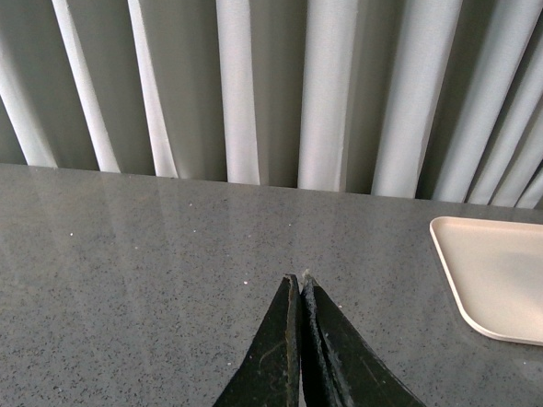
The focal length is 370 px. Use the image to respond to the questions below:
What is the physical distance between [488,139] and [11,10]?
0.756 m

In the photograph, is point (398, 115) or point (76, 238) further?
point (398, 115)

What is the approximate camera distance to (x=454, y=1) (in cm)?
45.1

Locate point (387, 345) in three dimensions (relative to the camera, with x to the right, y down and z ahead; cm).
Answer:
(11.8, 14.5, 37.3)

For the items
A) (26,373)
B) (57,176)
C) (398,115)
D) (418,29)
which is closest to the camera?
(26,373)

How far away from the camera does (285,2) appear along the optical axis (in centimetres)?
51.5

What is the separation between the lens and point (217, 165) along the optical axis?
697 millimetres

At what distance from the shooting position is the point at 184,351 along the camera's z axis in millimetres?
359

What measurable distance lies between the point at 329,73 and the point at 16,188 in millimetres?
571

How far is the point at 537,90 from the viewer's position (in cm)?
49.5

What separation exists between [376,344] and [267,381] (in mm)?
350

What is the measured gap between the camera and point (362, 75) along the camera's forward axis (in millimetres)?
549

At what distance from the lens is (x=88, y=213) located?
0.576 meters

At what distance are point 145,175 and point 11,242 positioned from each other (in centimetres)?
24.8

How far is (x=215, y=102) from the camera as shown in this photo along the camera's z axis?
63.3 centimetres

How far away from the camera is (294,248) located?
50.9 cm

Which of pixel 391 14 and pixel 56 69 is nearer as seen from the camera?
pixel 391 14

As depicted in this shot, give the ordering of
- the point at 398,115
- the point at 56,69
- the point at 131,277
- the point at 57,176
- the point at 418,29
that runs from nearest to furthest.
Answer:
the point at 131,277 < the point at 418,29 < the point at 398,115 < the point at 56,69 < the point at 57,176

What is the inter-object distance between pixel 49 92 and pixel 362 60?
543 mm

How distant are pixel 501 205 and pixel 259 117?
42.9 centimetres

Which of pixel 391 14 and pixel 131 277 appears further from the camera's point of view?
pixel 391 14

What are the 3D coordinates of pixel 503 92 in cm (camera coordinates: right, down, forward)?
(31.7, -15.1, 50.6)

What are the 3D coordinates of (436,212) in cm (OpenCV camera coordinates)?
(26.8, 1.4, 60.0)
